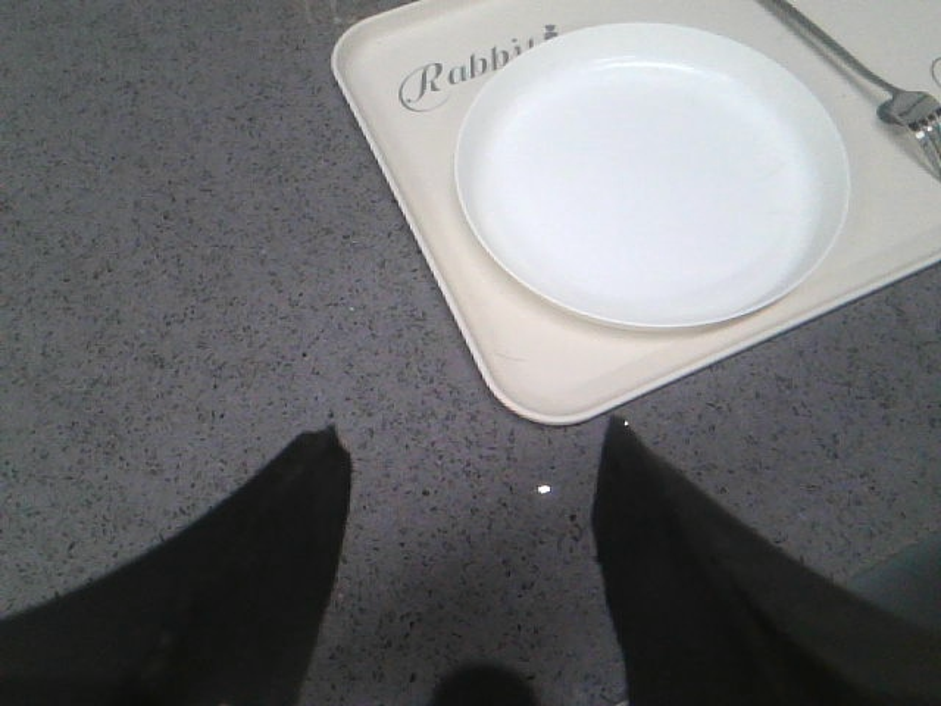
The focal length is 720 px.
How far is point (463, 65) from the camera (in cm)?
40.8
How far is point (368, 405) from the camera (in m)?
0.314
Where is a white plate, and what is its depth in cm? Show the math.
Position in the image: (652, 175)
Endpoints: (456, 175), (847, 175)
Size in pixels = 847 - 456 = 391 px
Real size ≈ 18.4 cm
Distance from the camera = focal length * real size / size in pixels = 720 * 18.4 / 391 = 33.9 cm
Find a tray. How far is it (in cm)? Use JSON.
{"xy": [413, 65], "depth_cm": 41.0}
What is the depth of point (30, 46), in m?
0.438
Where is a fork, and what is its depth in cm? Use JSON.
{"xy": [909, 109], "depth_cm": 37.3}
